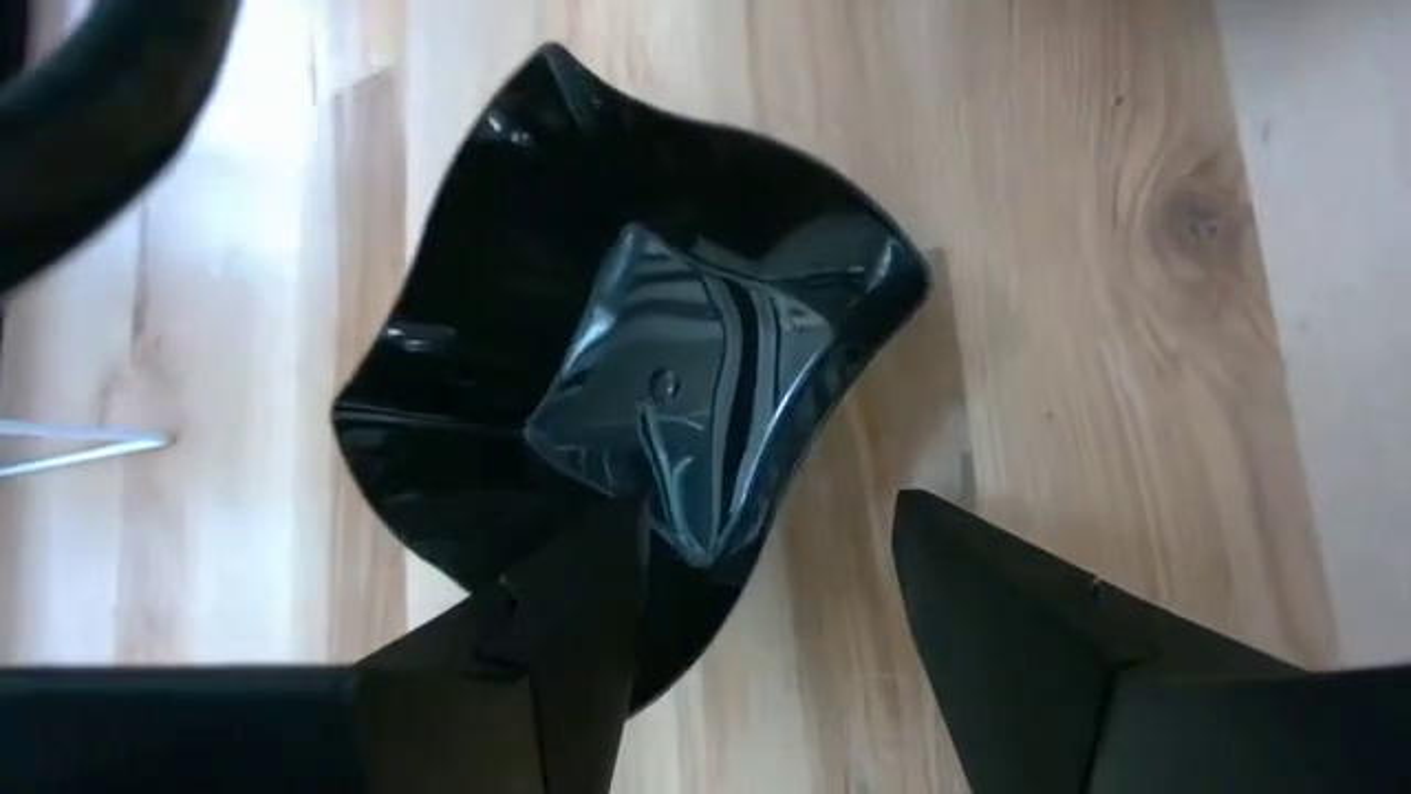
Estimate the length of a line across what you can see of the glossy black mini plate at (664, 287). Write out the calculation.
Physical span ~ 8.6 cm
Opposite edges: (467, 585), (748, 133)
Span in the image = sqrt((748 - 467)**2 + (585 - 133)**2) = 532 px
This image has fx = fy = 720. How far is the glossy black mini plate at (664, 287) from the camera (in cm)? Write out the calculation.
Depth = focal length * physical span / span in the image = 720 * 8.6 / 532 = 11.6 cm
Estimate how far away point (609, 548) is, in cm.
8.5
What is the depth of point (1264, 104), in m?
0.103
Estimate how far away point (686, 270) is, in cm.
11.7
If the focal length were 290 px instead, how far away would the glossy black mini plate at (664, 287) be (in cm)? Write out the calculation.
Depth = focal length * physical span / span in the image = 290 * 8.6 / 532 = 4.7 cm
